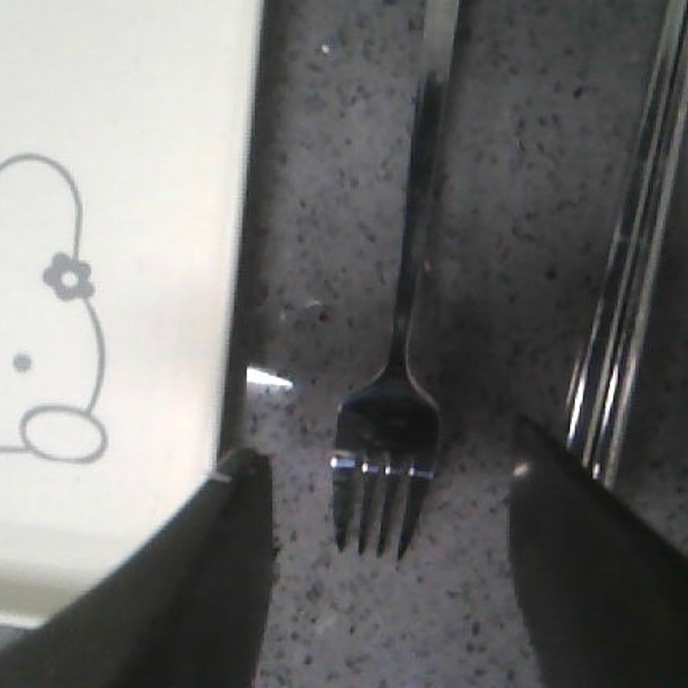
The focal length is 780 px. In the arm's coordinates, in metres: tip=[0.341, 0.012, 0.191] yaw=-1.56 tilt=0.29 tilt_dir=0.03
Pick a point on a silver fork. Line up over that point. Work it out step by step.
Silver fork: pixel (387, 426)
Where the gripper would land: (399, 399)
Error right in the picture ≈ -0.002 m
Error up in the picture ≈ -0.006 m
Picture right, in the arm's axes = (cos(yaw), sin(yaw)) = (cos(-1.56), sin(-1.56)) = (0.011, -1.000)
Picture up, in the arm's axes = (-sin(yaw), cos(yaw)) = (1.000, 0.011)
Move = error right * picture right + error up * picture up = -0.002 * (0.011, -1.000) + (-0.006) * (1.000, 0.011) = (-0.006, 0.002) m
Goal = tip + move = (0.341, 0.012) + (-0.006, 0.002) = (0.335, 0.014) m
Length of the move = sqrt((-0.006)^2 + 0.002^2) = 0.006 m
Lined up already (within 0.02 m)? 0.006 < 0.02, so yes
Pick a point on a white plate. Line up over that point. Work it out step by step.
White plate: pixel (64, 66)
Where the gripper would land: (399, 399)
Error right in the picture ≈ -0.074 m
Error up in the picture ≈ 0.080 m
Picture right, in the arm's axes = (cos(yaw), sin(yaw)) = (cos(-1.56), sin(-1.56)) = (0.011, -1.000)
Picture up, in the arm's axes = (-sin(yaw), cos(yaw)) = (1.000, 0.011)
Move = error right * picture right + error up * picture up = -0.074 * (0.011, -1.000) + 0.080 * (1.000, 0.011) = (0.079, 0.075) m
Goal = tip + move = (0.341, 0.012) + (0.079, 0.075) = (0.420, 0.087) m
Length of the move = sqrt(0.079^2 + 0.075^2) = 0.109 m
Lined up already (within 0.02 m)? 0.109 >= 0.02, so no
